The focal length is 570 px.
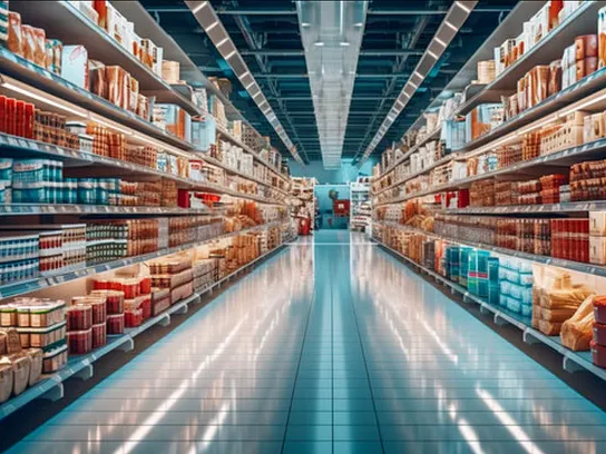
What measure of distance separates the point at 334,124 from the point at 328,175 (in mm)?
21079

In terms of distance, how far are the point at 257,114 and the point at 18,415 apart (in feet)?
51.1

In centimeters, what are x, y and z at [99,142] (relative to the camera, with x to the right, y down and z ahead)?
(-140, -58, 399)

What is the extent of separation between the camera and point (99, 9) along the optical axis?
13.2 ft

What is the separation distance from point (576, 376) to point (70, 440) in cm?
301

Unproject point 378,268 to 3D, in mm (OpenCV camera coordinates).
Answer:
(1438, 797, 10735)

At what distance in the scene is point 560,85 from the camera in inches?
156

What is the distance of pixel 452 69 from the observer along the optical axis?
11.7 meters

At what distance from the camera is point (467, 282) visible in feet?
20.9

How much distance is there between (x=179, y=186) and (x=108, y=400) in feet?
13.0

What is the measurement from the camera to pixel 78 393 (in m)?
3.45

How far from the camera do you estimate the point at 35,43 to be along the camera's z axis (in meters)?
3.14

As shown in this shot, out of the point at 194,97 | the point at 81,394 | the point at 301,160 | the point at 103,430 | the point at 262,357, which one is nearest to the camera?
the point at 103,430

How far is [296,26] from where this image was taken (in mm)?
10028

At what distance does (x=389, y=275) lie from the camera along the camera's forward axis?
960cm

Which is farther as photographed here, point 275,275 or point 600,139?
point 275,275

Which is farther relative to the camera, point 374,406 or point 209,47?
point 209,47

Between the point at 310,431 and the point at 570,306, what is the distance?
6.95 ft

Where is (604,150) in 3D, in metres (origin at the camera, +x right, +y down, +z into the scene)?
(1.94, -0.49, 3.55)

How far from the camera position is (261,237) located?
12771 millimetres

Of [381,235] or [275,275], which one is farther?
[381,235]

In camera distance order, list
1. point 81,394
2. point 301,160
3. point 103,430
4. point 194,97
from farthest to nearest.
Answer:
point 301,160, point 194,97, point 81,394, point 103,430

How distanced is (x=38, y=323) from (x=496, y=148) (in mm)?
4764
